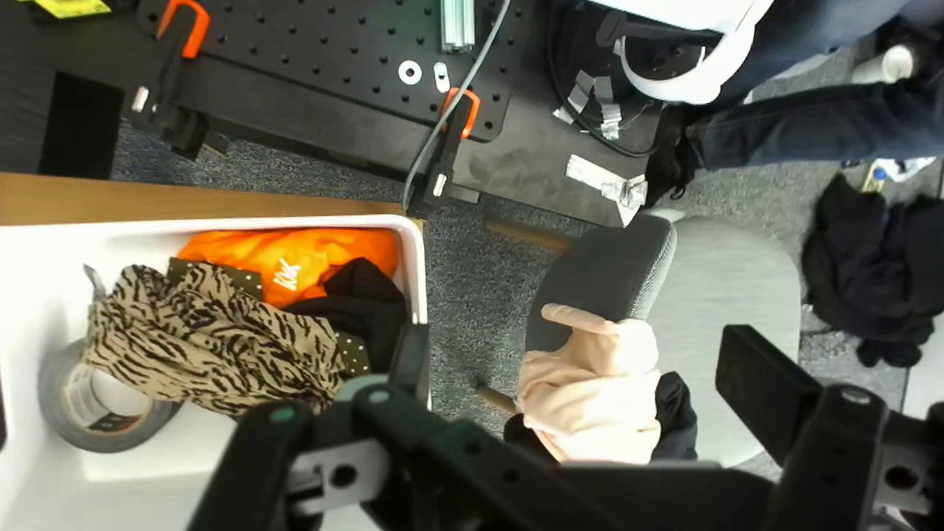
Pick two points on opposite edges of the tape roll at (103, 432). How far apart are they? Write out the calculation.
Real size ≈ 12.1 cm
Edges: (40, 367), (147, 438)
Size in pixels = √((147 − 40)² + (438 − 367)²) = 128 px
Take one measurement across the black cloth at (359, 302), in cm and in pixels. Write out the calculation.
Real size ≈ 7.2 cm
Edges: (341, 330), (381, 272)
Size in pixels = √((381 − 341)² + (330 − 272)²) = 70 px
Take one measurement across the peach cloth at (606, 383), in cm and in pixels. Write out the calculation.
Real size ≈ 14.5 cm
Edges: (519, 381), (656, 385)
Size in pixels = √((656 − 519)² + (385 − 381)²) = 137 px
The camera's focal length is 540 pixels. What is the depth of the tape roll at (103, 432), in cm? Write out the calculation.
Depth = focal length × real size / size in pixels = 540 × 12.1 / 128 = 51.0 cm
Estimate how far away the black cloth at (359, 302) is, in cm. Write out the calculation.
Depth = focal length × real size / size in pixels = 540 × 7.2 / 70 = 55.5 cm
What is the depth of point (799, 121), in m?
0.900
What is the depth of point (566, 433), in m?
0.495
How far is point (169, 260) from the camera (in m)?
0.543
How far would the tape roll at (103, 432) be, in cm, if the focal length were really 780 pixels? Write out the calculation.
Depth = focal length × real size / size in pixels = 780 × 12.1 / 128 = 73.7 cm
